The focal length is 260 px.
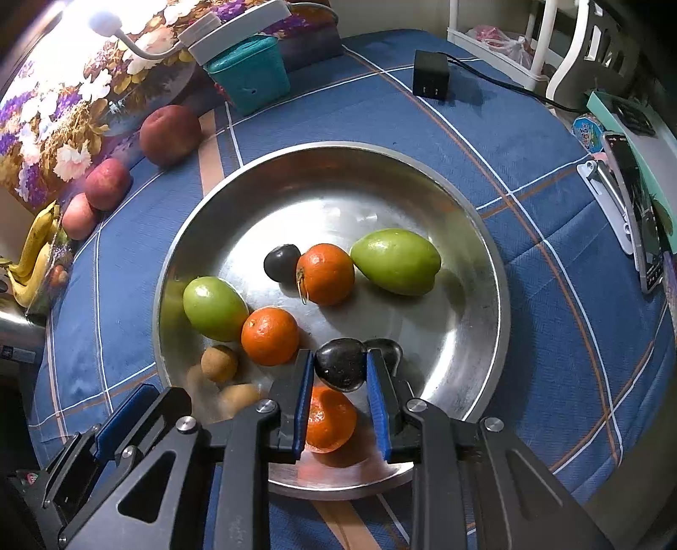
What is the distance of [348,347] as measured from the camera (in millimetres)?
121

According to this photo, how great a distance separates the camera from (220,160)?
22.9cm

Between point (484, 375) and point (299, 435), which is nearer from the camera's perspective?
point (299, 435)

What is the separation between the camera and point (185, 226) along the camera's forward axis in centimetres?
17.2

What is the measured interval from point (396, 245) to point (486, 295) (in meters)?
0.062

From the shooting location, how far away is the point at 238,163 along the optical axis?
0.729 ft

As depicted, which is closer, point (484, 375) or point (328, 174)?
point (484, 375)

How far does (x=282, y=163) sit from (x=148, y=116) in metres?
0.275

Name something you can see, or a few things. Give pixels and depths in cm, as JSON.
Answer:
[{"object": "dark plum", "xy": [340, 363], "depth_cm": 11.4}, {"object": "steel bowl", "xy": [486, 270], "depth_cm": 13.4}]

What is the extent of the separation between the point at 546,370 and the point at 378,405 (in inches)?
5.71

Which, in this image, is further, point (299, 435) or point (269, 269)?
point (269, 269)

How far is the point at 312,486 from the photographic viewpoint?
11.5 centimetres

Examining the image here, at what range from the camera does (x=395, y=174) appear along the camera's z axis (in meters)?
0.164

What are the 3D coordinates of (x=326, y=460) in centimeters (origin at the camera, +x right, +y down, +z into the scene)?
(-0.7, 10.5, 13.6)

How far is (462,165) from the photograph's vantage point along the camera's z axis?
0.185m

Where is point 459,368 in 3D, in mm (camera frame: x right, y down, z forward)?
(73, 47, 139)

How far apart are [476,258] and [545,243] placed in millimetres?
86

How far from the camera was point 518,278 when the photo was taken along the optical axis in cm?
15.4
